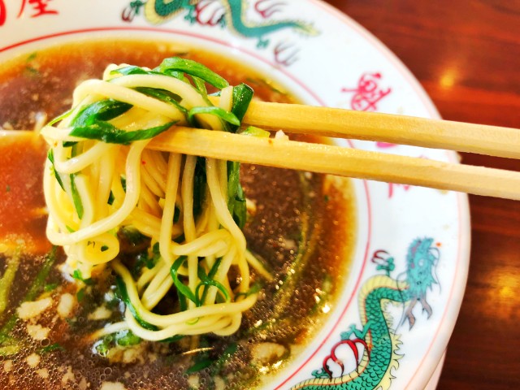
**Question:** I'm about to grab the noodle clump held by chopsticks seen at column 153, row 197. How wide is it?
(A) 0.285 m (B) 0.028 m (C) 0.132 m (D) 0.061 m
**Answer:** (D) 0.061 m

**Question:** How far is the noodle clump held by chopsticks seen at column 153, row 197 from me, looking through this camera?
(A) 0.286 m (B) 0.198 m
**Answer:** (B) 0.198 m

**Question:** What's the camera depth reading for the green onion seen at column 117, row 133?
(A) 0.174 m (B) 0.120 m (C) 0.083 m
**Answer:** (A) 0.174 m

